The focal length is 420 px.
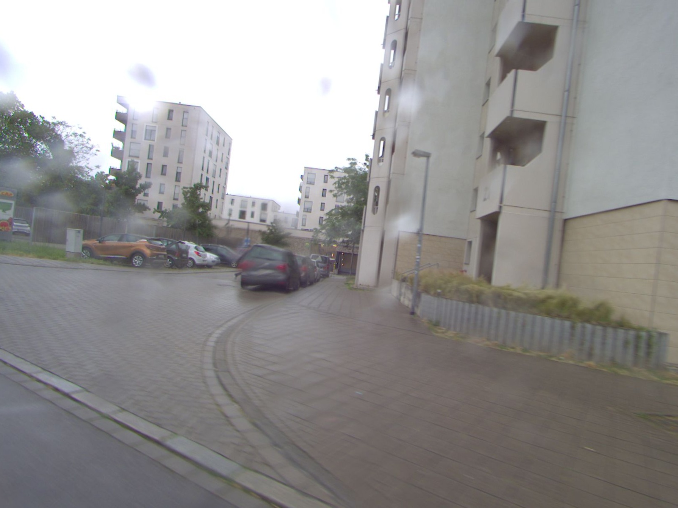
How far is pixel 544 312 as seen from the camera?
8.44 m

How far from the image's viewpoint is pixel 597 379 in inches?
257

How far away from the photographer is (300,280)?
18.6 metres

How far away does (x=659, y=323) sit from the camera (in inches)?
307

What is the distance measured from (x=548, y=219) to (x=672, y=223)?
3.85 m

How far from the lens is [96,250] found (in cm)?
2067

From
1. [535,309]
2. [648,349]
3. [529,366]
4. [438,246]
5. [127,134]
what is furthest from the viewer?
[127,134]

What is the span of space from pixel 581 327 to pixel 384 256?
45.9 feet

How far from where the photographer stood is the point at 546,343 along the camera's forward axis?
820 centimetres

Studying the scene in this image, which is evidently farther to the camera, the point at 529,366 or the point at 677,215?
the point at 677,215

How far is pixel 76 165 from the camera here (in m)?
46.3

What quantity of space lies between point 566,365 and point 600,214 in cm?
450

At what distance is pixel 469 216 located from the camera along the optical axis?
2146 cm

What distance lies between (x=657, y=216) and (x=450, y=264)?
44.4ft

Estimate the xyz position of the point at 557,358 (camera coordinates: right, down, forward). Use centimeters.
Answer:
(423, 196, 787)

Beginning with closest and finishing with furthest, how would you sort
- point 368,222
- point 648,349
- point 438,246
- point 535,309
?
point 648,349
point 535,309
point 438,246
point 368,222

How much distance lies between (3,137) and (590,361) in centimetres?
8170

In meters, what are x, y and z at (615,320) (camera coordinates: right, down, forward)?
(6.07, 1.40, 8.88)

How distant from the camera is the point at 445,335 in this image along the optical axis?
9269 millimetres

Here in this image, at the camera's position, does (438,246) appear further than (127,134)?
No

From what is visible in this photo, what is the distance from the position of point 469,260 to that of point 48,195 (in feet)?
147

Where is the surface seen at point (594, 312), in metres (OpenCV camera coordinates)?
(5.17, 1.14, 8.22)

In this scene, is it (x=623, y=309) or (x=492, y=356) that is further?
(x=623, y=309)
